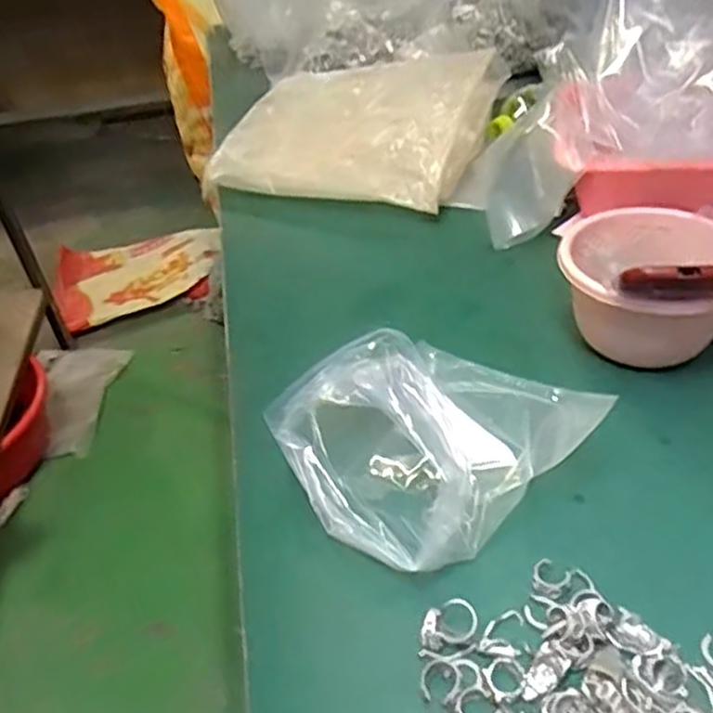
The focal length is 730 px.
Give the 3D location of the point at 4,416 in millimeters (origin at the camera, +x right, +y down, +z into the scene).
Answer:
(-705, 120, 1470)

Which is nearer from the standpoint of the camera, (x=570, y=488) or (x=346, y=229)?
(x=570, y=488)

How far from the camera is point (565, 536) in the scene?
19.60 inches

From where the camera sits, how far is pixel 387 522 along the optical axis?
1.600 feet

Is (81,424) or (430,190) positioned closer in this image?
(430,190)

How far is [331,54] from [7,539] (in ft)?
3.581

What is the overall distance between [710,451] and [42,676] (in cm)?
118.3

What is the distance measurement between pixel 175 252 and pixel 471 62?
128.8 cm

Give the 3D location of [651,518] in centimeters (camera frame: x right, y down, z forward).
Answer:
(20.1, 11.0, 50.0)

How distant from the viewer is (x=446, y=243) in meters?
0.787

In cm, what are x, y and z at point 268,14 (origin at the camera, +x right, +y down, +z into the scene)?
(-15.1, -59.0, 126.8)

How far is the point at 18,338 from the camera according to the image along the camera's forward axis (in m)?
1.531

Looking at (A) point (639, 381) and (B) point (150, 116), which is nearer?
(A) point (639, 381)

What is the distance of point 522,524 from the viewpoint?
0.503 m

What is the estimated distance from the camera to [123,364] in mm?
1792

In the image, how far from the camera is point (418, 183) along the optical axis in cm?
80.5

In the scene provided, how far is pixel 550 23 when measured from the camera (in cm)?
106.5

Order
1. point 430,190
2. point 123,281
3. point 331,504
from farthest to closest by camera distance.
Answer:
point 123,281 → point 430,190 → point 331,504

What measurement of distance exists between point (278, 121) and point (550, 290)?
17.62 inches

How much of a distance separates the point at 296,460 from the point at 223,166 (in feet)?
1.677

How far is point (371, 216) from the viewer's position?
826mm

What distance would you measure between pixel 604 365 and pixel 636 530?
0.163 metres

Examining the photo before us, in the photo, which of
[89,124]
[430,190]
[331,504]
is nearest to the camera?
[331,504]
